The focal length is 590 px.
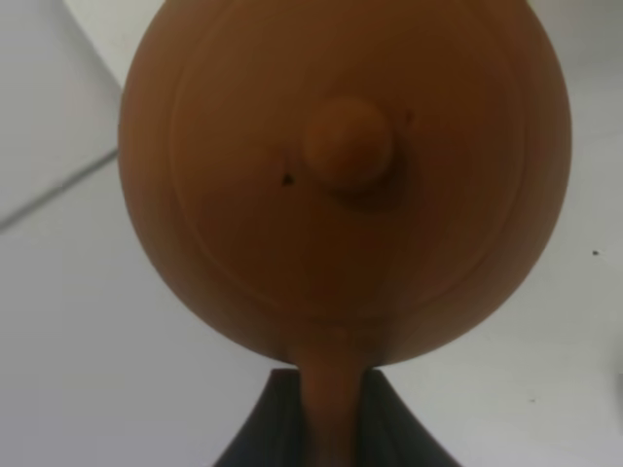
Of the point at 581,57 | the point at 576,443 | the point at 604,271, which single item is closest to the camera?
the point at 581,57

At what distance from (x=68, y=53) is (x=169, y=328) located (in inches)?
7.07

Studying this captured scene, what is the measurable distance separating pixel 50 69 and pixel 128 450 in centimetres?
25.3

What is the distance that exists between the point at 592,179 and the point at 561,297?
0.073m

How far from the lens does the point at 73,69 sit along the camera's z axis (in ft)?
1.121

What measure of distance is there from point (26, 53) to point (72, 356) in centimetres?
18.7

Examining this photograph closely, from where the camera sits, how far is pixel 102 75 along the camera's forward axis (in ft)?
1.139

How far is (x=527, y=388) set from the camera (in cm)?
33.9

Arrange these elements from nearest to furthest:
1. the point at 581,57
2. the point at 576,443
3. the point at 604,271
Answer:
1. the point at 581,57
2. the point at 604,271
3. the point at 576,443

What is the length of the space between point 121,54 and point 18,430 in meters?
0.251

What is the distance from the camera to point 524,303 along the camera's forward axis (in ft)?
1.001

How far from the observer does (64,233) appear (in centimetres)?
36.5

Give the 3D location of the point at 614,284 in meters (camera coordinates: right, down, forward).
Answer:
(0.135, 0.024, 0.266)

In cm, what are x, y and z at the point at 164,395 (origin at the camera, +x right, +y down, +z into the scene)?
(-9.8, 11.1, 40.2)

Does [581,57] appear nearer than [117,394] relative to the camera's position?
Yes

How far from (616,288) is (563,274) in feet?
0.075

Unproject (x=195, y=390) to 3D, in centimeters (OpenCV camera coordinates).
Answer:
(-7.8, 10.9, 40.5)

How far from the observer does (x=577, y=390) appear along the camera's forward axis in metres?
0.316

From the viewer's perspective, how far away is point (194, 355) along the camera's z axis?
0.401 meters

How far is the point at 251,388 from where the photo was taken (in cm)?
41.7

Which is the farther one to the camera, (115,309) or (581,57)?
(115,309)

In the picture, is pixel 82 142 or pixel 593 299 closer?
pixel 593 299

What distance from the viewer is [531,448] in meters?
0.368
